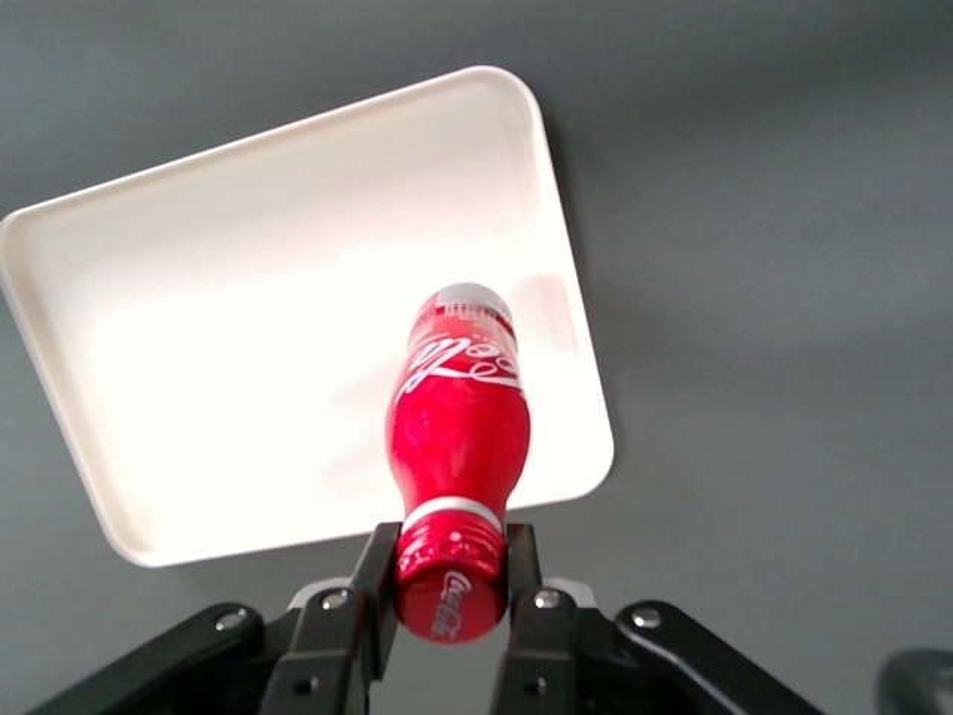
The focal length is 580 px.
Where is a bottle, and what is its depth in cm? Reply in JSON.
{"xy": [457, 423], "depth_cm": 15.8}
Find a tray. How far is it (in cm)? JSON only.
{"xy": [225, 344], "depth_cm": 38.6}
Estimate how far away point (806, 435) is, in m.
0.352
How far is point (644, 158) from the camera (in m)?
0.329
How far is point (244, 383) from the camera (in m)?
0.390
